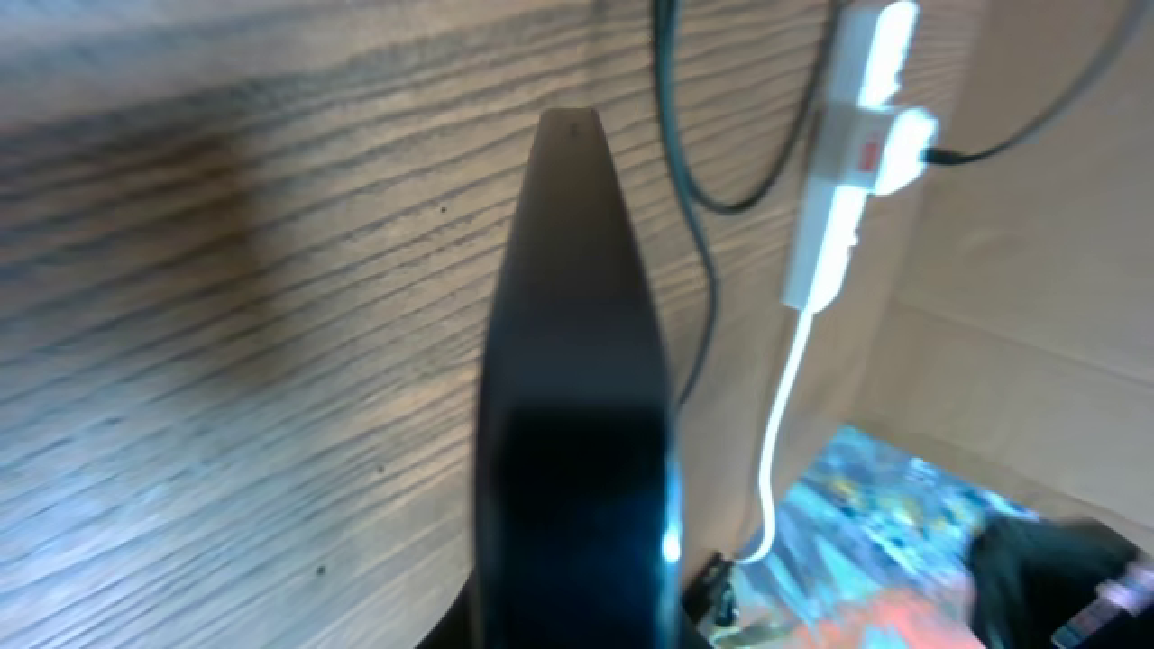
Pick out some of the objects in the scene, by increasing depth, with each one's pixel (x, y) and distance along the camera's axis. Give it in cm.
- black cable: [659, 38]; 22.7 cm
- white power strip: [866, 145]; 35.2 cm
- black cable: [1127, 26]; 55.2 cm

